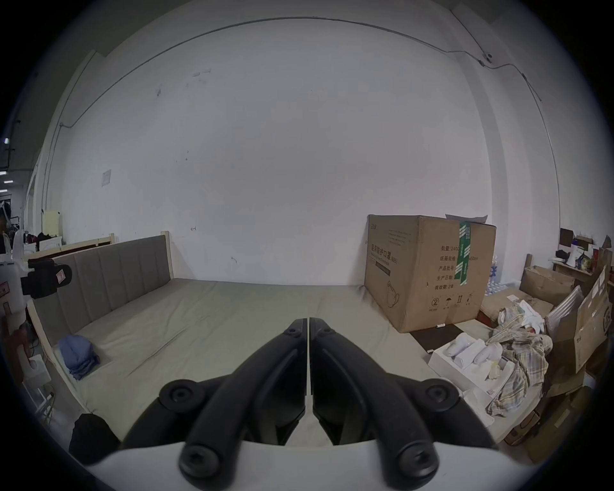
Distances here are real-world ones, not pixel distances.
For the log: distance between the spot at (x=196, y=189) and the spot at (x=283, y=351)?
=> Approximately 1.406 m.
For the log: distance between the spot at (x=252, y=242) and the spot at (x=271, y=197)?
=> Approximately 0.329 m.
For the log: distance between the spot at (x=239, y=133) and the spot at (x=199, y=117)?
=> Approximately 0.437 m.
